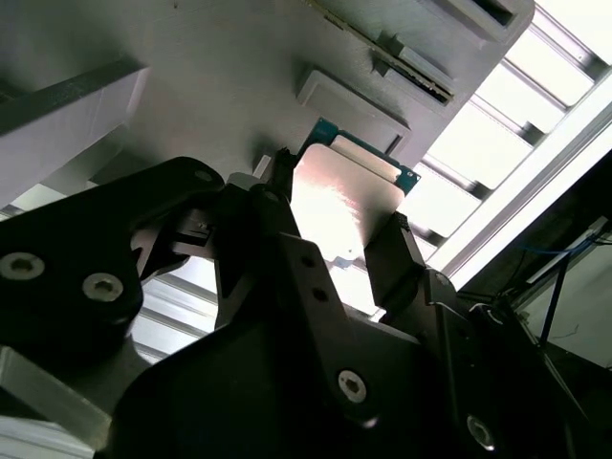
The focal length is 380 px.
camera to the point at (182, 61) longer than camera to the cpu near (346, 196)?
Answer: yes
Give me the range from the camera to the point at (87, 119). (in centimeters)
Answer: The camera is 14.4 centimeters from the point at (87, 119).
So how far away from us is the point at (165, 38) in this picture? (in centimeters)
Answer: Looks like 17.0 centimeters.
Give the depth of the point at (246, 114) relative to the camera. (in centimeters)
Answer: 18.9 centimeters, roughly.
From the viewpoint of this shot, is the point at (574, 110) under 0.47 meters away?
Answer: yes
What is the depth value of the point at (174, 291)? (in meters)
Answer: I'd say 0.263 meters.
